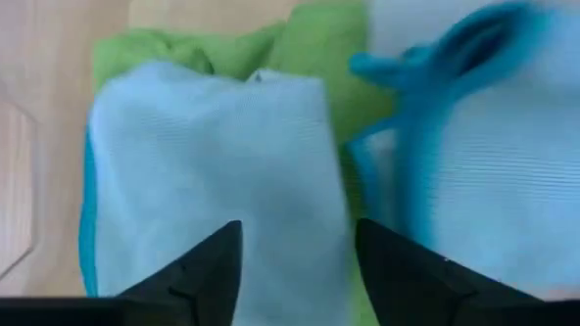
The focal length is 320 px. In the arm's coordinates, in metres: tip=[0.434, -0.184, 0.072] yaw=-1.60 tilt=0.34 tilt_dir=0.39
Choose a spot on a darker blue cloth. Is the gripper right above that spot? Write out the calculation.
Darker blue cloth: pixel (462, 59)
Where the gripper would land: (298, 231)
Error right in the image ≈ 0.047 m
Error up in the image ≈ 0.053 m
Image right, in the arm's axes = (cos(yaw), sin(yaw)) = (cos(-1.60), sin(-1.60)) = (-0.029, -1.000)
Image up, in the arm's axes = (-sin(yaw), cos(yaw)) = (1.000, -0.029)
Move = error right × image right + error up × image up = 0.047 × (-0.029, -1.000) + 0.053 × (1.000, -0.029) = (0.052, -0.049) m
Target = tip + move = (0.434, -0.184) + (0.052, -0.049) = (0.486, -0.233) m
Length of the move = √(0.052² + (-0.049)²) = 0.071 m
Lined up (within 0.02 m)? 0.071 ≥ 0.02, so no
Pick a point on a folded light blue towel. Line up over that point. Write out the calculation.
Folded light blue towel: pixel (209, 167)
Where the gripper would land: (298, 231)
Error right in the image ≈ -0.031 m
Error up in the image ≈ 0.021 m
Image right, in the arm's axes = (cos(yaw), sin(yaw)) = (cos(-1.60), sin(-1.60)) = (-0.029, -1.000)
Image up, in the arm's axes = (-sin(yaw), cos(yaw)) = (1.000, -0.029)
Move = error right × image right + error up × image up = -0.031 × (-0.029, -1.000) + 0.021 × (1.000, -0.029) = (0.022, 0.030) m
Target = tip + move = (0.434, -0.184) + (0.022, 0.030) = (0.456, -0.154) m
Length of the move = √(0.022² + 0.030²) = 0.037 m
Lined up before moving (within 0.02 m)? 0.037 ≥ 0.02, so no
